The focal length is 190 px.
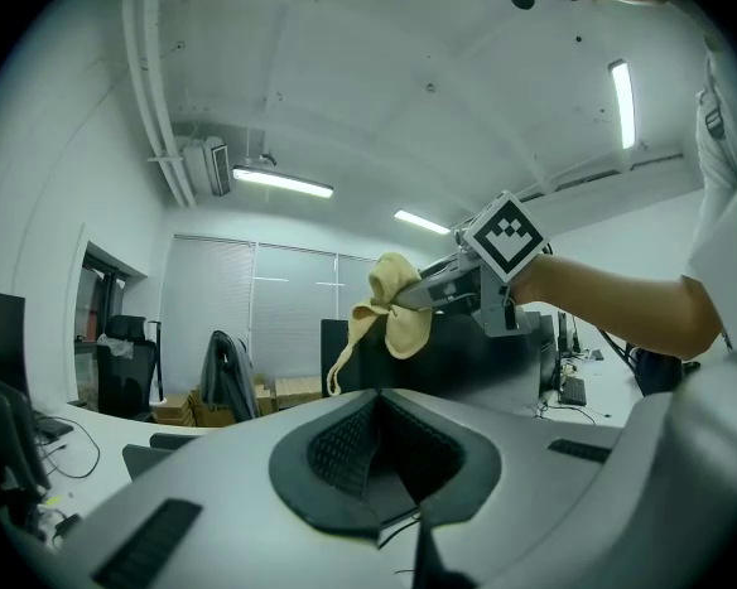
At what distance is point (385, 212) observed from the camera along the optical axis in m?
3.58

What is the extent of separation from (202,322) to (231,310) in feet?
1.30

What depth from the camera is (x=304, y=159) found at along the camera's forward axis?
244.5 cm

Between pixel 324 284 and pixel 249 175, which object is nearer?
pixel 249 175

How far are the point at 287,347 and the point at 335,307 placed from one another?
893mm

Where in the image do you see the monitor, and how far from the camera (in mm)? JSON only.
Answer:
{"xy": [496, 366], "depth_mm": 362}

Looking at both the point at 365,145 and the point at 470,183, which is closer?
the point at 365,145

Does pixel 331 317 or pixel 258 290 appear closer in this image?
pixel 258 290

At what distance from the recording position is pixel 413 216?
2.73 m

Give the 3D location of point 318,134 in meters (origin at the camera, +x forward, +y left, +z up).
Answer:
(1.988, 0.644, 2.061)

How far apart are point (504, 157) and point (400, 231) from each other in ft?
7.46

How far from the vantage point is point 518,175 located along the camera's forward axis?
2474mm

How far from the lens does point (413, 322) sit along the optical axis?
0.26 m

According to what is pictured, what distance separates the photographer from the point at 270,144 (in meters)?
2.08

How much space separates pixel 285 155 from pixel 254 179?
934mm

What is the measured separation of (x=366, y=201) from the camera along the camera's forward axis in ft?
11.13

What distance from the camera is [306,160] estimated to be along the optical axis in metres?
2.47

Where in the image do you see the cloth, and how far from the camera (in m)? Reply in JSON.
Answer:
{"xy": [395, 313], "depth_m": 0.258}

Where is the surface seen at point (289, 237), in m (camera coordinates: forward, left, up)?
(2.613, 1.151, 0.833)
